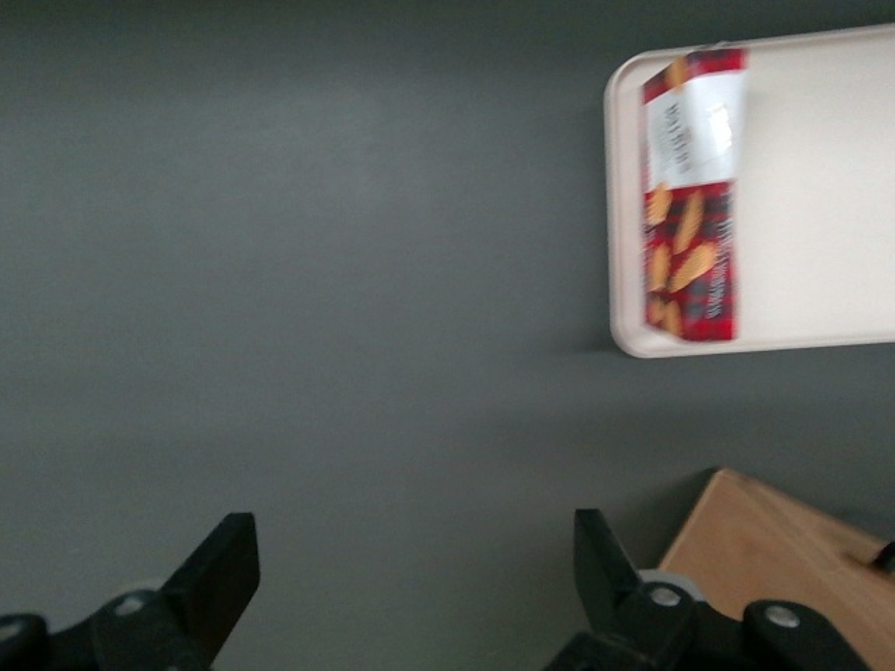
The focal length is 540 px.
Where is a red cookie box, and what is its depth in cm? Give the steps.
Pixel: (690, 196)
Opposite edges: (684, 341), (695, 52)
Size in the image = √((695 - 684)² + (341 - 52)²) = 289 px
Real size ≈ 20.5 cm
Depth = focal length · real size / size in the image = 540 · 20.5 / 289 = 38.3 cm
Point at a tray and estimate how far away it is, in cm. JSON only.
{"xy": [824, 183], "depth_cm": 47.2}
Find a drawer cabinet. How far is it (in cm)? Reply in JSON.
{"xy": [769, 552], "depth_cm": 42.7}
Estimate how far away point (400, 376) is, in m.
0.541
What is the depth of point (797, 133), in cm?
46.5
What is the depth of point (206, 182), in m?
0.512
